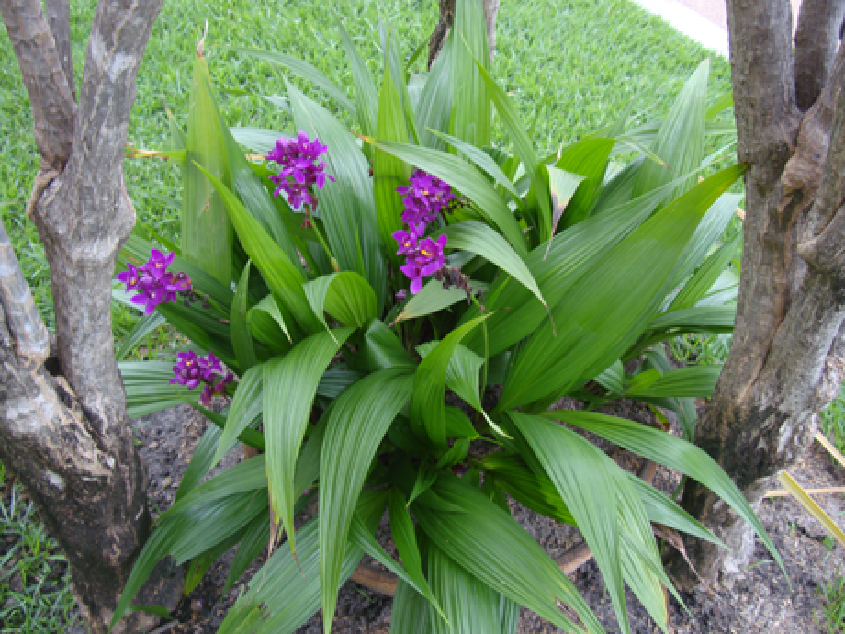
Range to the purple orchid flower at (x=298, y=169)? Approximately 90 cm
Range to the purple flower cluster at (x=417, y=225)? Approximately 90 cm
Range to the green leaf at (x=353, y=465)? Approximately 83 cm
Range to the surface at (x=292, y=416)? Approximately 79 cm
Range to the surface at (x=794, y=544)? Approximately 115 cm
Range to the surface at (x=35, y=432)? Approximately 80 cm
